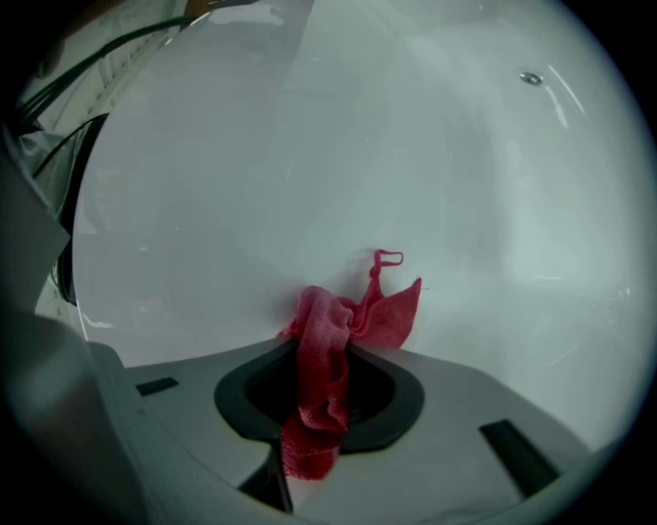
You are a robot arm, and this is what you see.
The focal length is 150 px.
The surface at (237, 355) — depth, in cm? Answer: about 6.5 centimetres
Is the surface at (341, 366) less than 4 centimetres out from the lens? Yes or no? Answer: no
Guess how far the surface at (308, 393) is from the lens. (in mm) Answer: about 83 millimetres
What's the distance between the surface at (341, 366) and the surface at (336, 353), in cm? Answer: about 0.9 centimetres
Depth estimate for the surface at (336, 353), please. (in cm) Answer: about 8.9 centimetres
